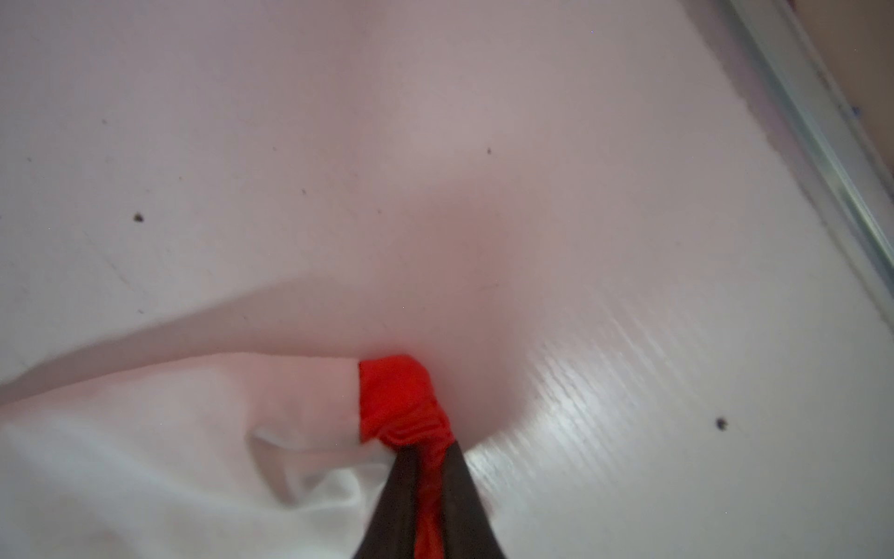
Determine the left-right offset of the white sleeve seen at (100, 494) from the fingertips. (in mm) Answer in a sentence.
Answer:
The left/right displacement of the white sleeve seen at (100, 494) relative to the tool tip is 99 millimetres to the left.
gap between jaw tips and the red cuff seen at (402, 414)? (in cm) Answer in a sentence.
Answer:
The straight-line distance between the gripper tips and the red cuff seen at (402, 414) is 2 centimetres.
